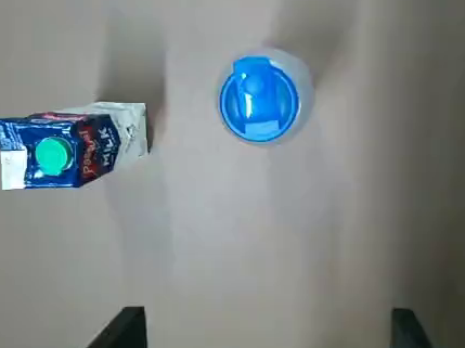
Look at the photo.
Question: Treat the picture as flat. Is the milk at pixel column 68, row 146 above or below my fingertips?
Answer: above

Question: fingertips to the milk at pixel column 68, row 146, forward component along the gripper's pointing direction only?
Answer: 25.7cm

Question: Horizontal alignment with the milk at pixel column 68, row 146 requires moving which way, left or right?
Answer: left

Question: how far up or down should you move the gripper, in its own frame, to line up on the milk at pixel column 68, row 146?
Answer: 4.9cm up

